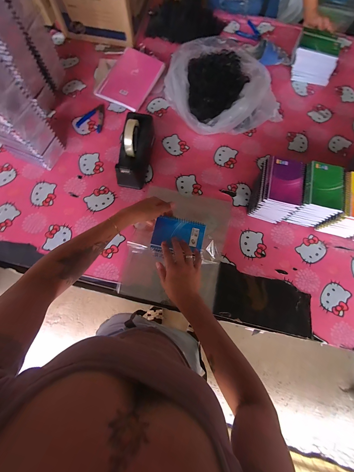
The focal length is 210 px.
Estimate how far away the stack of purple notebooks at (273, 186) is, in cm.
57.6
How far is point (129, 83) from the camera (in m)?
0.729
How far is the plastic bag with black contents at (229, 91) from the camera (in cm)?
68.8
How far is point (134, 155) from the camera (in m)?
0.569
